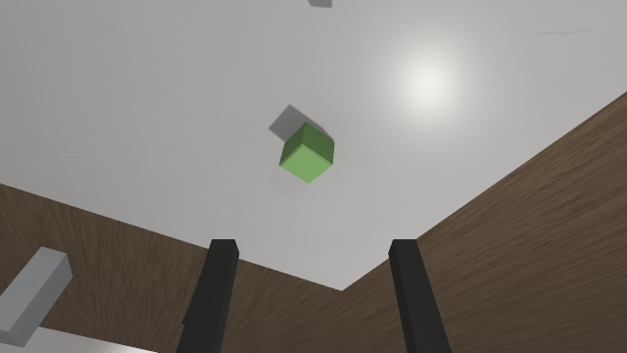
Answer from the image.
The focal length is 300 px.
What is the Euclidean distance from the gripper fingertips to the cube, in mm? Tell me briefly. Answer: The distance from the fingertips to the cube is 92 mm.
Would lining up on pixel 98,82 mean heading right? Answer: No.
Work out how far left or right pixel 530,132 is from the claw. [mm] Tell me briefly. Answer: In the left-right direction, pixel 530,132 is displaced from the claw by 152 mm right.
